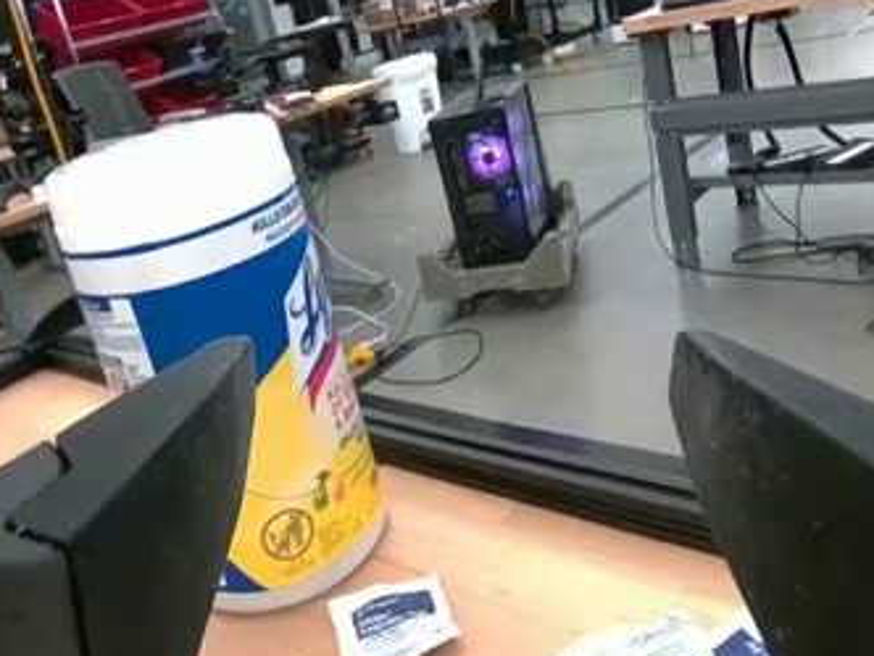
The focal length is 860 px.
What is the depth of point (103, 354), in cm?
36.9
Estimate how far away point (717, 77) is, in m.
3.518
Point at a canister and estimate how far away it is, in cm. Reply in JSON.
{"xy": [277, 433], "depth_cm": 37.5}
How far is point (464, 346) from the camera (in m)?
2.514
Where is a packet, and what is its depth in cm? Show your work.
Position in the image: (396, 625)
Edges: (337, 646), (450, 609)
Span in the image = sqrt((450 - 337)^2 + (646 - 609)^2) = 119 px
Physical span ≈ 4.9 cm
Depth = focal length * physical span / span in the image = 860 * 4.9 / 119 = 35.4 cm
